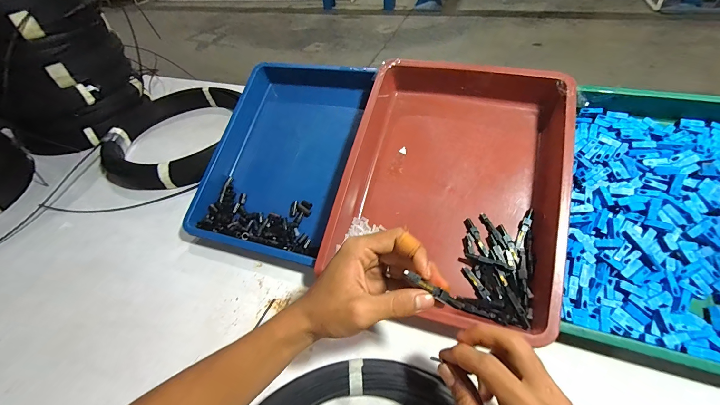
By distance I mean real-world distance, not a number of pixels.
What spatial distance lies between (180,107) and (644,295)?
2.924ft

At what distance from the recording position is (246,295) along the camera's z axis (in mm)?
407

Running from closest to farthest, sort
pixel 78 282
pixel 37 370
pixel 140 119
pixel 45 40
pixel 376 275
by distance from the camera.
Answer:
pixel 376 275, pixel 37 370, pixel 78 282, pixel 45 40, pixel 140 119

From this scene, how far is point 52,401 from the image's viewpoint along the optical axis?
331 millimetres

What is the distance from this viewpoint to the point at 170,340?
0.377 metres

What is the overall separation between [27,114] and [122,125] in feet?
0.470

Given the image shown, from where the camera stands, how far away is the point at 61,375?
13.84 inches

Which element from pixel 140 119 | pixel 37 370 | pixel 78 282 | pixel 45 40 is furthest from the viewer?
pixel 140 119

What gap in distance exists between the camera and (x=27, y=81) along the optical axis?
1.723ft

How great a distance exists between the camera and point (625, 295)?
0.345 meters

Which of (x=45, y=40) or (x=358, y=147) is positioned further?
(x=45, y=40)

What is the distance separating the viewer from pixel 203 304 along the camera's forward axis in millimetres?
402

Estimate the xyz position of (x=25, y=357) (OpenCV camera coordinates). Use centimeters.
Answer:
(-39.1, 18.2, 36.7)

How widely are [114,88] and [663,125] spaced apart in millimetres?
971

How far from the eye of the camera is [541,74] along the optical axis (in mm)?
425

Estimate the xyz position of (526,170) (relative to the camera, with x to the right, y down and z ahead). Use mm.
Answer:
(227, -44, 427)

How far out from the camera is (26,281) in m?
0.442

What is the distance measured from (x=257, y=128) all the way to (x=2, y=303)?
420mm

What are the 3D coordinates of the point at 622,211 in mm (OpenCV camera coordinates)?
(310, 11, 369)

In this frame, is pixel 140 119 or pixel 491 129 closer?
pixel 491 129

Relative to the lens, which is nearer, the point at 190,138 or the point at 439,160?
the point at 439,160

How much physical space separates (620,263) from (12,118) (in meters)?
0.943

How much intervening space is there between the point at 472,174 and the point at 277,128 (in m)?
0.330
